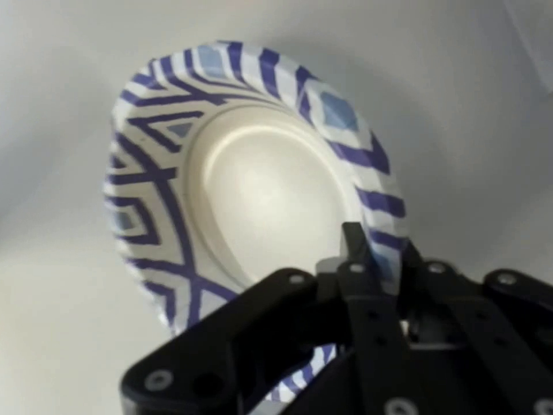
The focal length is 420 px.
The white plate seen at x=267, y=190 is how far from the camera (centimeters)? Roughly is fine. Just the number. 20
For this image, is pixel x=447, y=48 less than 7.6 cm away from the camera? no
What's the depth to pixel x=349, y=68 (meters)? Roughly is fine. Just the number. 0.18
